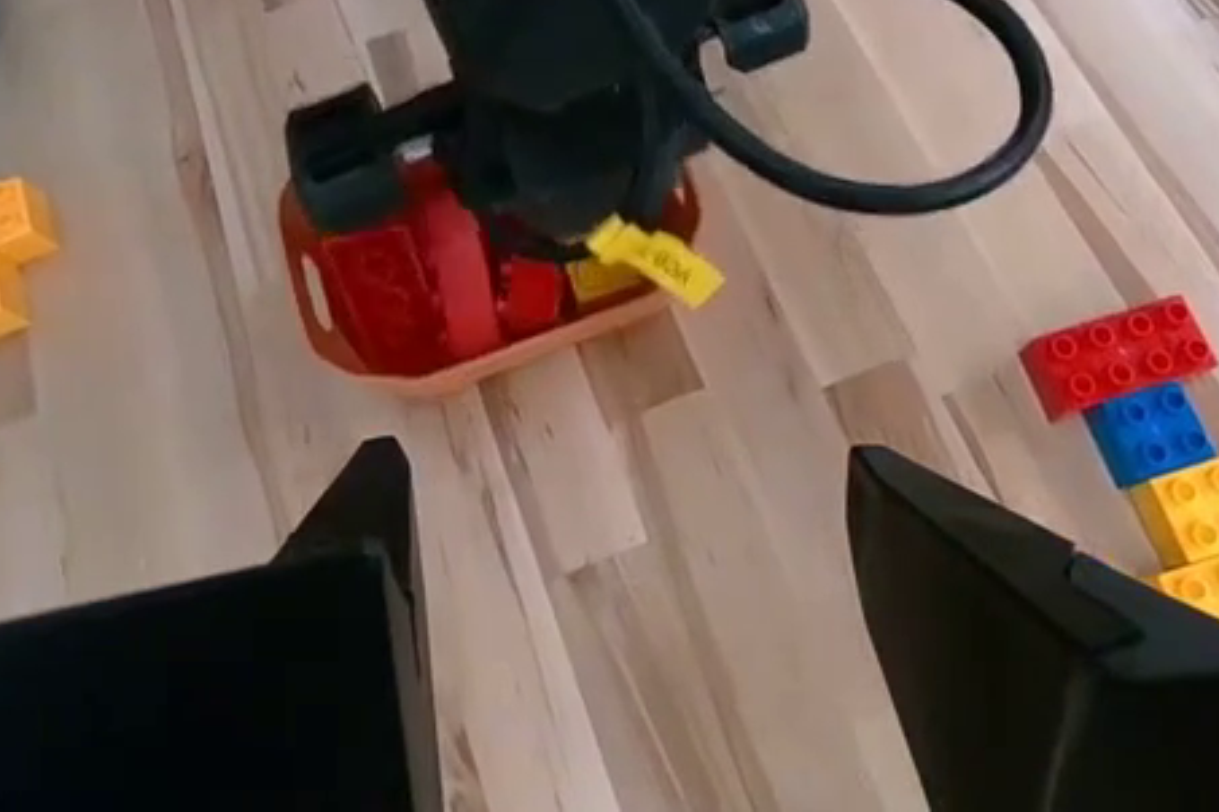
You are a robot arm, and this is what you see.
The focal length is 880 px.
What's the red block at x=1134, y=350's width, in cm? 2.9
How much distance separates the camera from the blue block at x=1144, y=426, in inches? 13.0
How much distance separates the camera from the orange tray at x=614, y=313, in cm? 34.7
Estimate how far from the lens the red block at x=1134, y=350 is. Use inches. 13.3
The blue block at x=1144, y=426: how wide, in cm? 3.7
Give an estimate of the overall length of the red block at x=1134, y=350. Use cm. 6.7
